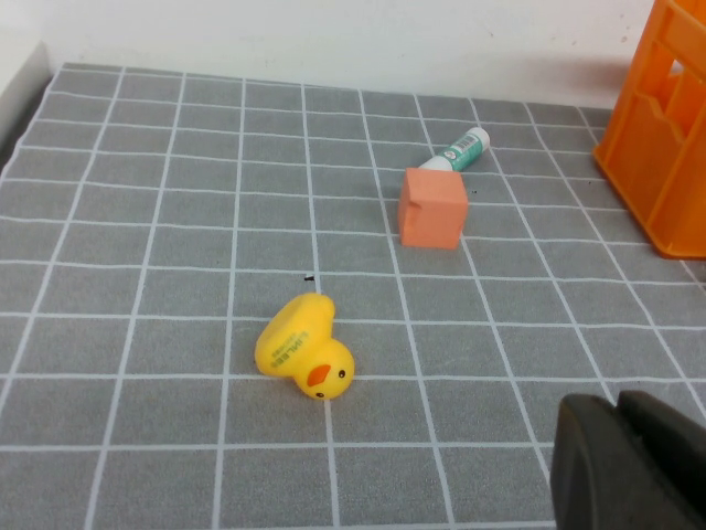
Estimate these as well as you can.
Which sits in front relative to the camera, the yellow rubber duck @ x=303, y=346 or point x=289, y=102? The yellow rubber duck @ x=303, y=346, by the look of it.
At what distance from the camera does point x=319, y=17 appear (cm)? It's 56.6 cm away.
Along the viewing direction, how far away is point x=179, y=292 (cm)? Roughly 37.6 cm from the viewpoint.
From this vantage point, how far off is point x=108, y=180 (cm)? It's about 45.0 cm away.
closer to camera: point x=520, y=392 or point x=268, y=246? Point x=520, y=392.
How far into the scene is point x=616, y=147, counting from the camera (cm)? Its depth is about 50.7 cm.
